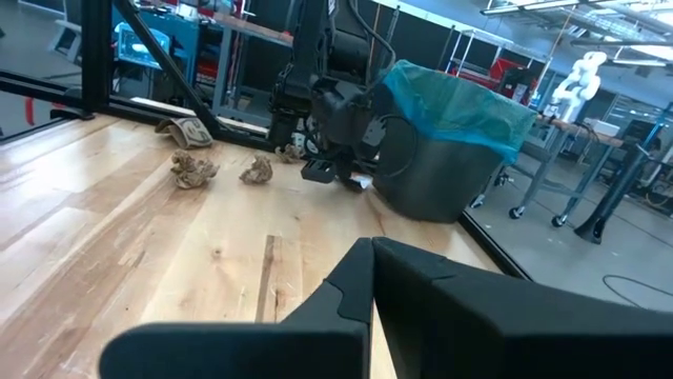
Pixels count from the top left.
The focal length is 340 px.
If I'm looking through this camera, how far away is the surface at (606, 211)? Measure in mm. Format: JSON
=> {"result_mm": 3360}
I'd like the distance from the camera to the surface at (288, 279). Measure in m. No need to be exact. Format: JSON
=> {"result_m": 0.37}
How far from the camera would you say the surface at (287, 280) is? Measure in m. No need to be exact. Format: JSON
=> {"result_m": 0.37}
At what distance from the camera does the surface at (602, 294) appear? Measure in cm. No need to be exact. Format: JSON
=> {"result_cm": 236}
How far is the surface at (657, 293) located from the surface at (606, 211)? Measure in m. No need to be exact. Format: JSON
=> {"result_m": 0.96}
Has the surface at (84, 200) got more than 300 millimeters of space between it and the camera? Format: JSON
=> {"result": true}
